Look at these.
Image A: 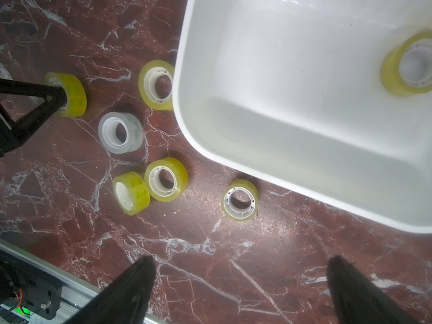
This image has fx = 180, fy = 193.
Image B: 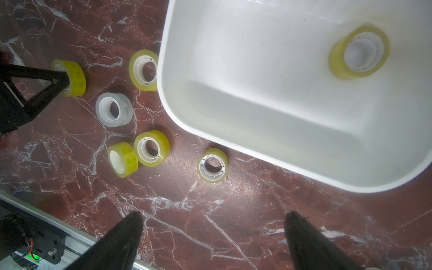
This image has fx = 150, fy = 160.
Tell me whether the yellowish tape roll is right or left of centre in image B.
right
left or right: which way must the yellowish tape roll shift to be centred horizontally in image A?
left
